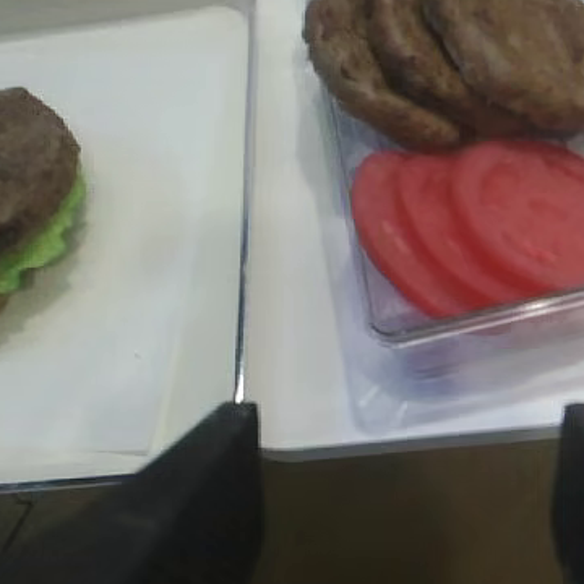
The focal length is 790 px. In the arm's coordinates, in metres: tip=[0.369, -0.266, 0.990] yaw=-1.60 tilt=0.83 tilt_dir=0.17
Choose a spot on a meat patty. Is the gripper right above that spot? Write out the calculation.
Meat patty: at (524, 39)
Spot straight below the gripper: (507, 573)
Gap right in the image ≈ 0.019 m
Gap up in the image ≈ 0.194 m
Image right, in the arm's axes = (cos(yaw), sin(yaw)) = (cos(-1.60), sin(-1.60)) = (-0.029, -1.000)
Image up, in the arm's axes = (-sin(yaw), cos(yaw)) = (1.000, -0.029)
Move = gap right × image right + gap up × image up = 0.019 × (-0.029, -1.000) + 0.194 × (1.000, -0.029) = (0.193, -0.025) m
New position = tip + move = (0.369, -0.266) + (0.193, -0.025) = (0.562, -0.291) m
Distance to move = √(0.193² + (-0.025)²) = 0.195 m
Lined up (within 0.02 m)? 0.195 ≥ 0.02, so no
